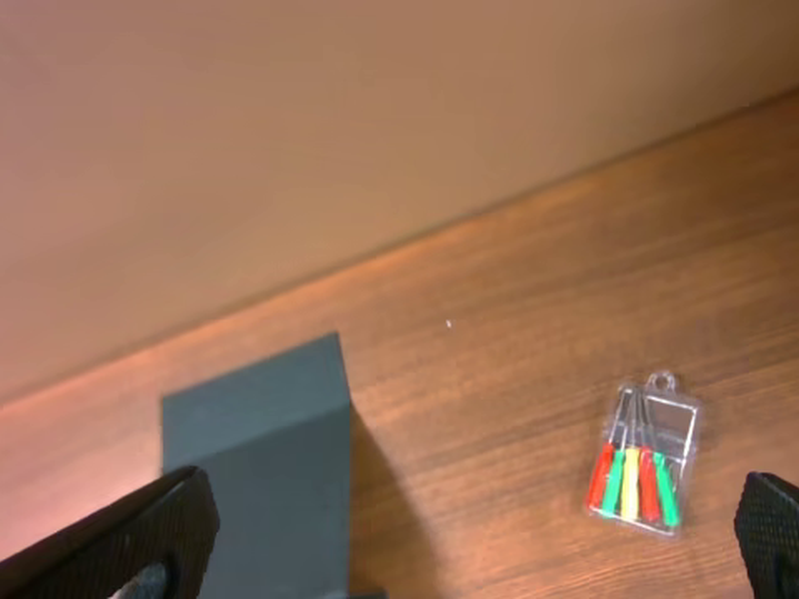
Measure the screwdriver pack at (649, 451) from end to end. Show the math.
Real size ≈ 12.8 cm
Opposite edges: (631, 525), (669, 373)
Size in pixels = √((669 − 631)² + (525 − 373)²) = 157 px
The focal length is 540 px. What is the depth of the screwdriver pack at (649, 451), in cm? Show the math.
Depth = focal length × real size / size in pixels = 540 × 12.8 / 157 = 44.0 cm
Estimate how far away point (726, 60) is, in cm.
49.6
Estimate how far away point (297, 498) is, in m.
0.467
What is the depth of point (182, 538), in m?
0.085
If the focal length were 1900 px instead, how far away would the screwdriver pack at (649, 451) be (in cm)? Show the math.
Depth = focal length × real size / size in pixels = 1900 × 12.8 / 157 = 154.9 cm
